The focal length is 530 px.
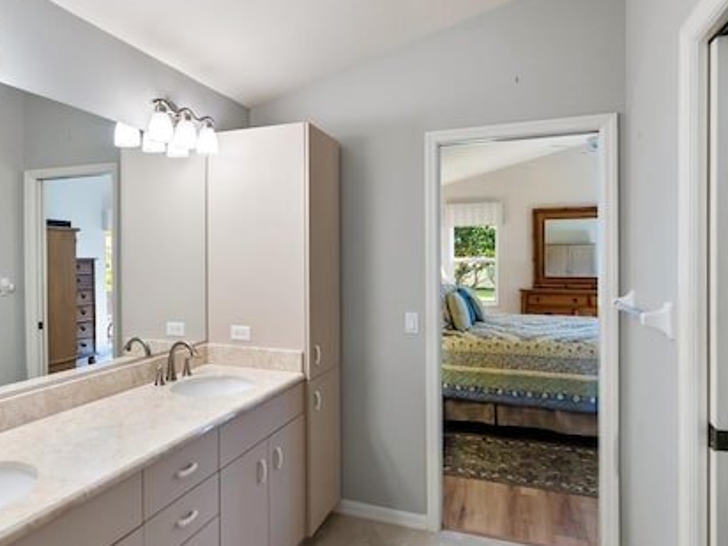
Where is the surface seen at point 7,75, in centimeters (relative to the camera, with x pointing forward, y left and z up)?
(158, 114, 63)

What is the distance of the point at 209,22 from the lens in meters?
2.10

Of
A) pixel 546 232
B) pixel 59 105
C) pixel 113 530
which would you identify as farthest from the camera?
pixel 546 232

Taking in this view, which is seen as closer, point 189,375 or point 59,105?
point 59,105

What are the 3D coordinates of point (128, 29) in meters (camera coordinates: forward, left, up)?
(2.01, 0.93, 0.96)

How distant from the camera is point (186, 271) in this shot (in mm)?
2465

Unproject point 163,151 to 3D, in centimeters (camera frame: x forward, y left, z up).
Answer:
(232, 91, 55)

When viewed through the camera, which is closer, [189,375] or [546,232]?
[189,375]

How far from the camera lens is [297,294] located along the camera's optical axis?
7.89 feet

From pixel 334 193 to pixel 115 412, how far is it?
1512 millimetres

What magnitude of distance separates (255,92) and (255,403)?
174cm

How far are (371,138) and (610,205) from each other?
1157 millimetres

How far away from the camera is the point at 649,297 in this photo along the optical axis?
2011 millimetres

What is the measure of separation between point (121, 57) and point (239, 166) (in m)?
0.68

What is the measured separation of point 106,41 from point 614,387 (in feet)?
8.50

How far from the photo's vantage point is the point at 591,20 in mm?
2538

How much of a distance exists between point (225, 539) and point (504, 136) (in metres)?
2.11

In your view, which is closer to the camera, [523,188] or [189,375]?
[189,375]

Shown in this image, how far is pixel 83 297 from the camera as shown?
195 cm

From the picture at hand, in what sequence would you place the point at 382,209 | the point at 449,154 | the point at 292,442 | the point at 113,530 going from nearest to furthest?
the point at 113,530, the point at 292,442, the point at 382,209, the point at 449,154

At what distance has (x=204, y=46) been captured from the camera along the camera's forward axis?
2.28 m

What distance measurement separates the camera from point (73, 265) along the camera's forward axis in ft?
6.23

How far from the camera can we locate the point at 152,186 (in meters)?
2.29
